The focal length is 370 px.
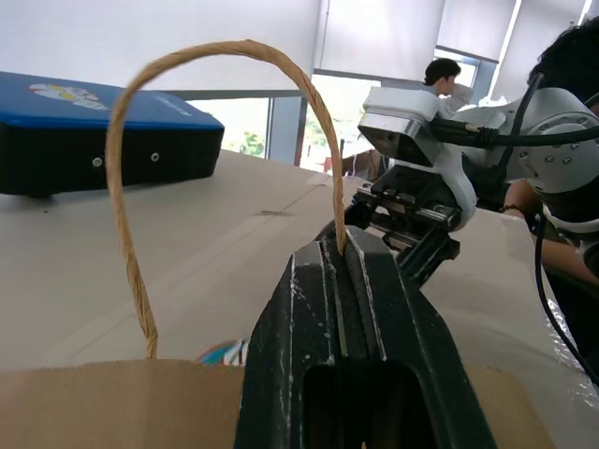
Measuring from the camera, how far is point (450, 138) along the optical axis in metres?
0.209

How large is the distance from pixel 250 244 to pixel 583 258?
33.0 cm

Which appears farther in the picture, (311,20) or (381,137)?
(311,20)

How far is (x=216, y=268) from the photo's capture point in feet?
1.296

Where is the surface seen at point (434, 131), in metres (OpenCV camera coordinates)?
(0.076, -0.054, 0.210)

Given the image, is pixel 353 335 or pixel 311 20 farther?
pixel 311 20

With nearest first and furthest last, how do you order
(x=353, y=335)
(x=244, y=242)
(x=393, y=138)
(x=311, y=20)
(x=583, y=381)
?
(x=353, y=335) < (x=393, y=138) < (x=583, y=381) < (x=244, y=242) < (x=311, y=20)

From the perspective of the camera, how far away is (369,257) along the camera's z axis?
0.242 ft

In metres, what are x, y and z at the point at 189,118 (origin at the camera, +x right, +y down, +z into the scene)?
(-0.182, -0.176, 0.604)

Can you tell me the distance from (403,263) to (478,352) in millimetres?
173

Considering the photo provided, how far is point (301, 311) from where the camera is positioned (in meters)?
0.062

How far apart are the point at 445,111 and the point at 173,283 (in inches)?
11.17

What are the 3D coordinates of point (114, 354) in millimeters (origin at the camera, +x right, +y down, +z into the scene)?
(-137, 94, 270)

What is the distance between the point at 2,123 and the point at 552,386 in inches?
23.08

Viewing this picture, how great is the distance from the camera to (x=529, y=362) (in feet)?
1.046

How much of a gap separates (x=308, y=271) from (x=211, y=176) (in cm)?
63.5

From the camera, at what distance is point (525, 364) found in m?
0.317

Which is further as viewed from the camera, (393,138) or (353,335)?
(393,138)

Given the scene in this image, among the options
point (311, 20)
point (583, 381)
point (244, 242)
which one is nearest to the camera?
point (583, 381)

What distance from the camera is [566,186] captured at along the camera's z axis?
27.1cm

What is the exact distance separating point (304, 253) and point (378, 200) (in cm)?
17.0

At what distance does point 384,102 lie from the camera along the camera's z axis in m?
0.214

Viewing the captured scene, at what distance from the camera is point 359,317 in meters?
0.065
